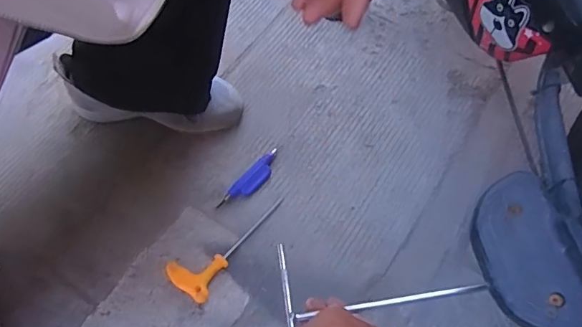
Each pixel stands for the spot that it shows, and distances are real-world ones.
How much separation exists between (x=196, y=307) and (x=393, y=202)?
11.27 inches

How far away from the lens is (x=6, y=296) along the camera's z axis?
581 mm

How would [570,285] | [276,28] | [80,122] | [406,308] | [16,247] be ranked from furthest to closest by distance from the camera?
[276,28], [80,122], [16,247], [406,308], [570,285]

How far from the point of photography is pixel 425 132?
0.669 m

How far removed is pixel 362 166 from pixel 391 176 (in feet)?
0.140

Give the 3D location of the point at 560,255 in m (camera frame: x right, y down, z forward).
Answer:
(0.226, 0.077, 0.384)

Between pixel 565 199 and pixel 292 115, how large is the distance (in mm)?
382

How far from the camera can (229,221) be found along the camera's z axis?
0.616 meters

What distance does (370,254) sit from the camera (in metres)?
0.589

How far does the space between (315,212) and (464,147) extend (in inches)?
9.23

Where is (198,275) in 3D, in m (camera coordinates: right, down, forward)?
(-0.112, 0.136, 0.566)

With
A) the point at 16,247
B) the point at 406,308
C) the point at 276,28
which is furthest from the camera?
the point at 276,28

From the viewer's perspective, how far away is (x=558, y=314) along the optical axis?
0.365 meters

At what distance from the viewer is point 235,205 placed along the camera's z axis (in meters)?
0.626

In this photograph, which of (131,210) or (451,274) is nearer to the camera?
(451,274)

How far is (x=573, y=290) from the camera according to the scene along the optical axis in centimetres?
37.0

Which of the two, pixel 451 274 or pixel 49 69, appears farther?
pixel 49 69

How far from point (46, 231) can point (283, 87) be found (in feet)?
1.274

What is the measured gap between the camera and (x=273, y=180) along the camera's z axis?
0.644m

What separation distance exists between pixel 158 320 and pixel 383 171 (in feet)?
1.141

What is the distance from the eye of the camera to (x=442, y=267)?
582 mm

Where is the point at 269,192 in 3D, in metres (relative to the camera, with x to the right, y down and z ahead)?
(-0.029, 0.040, 0.635)
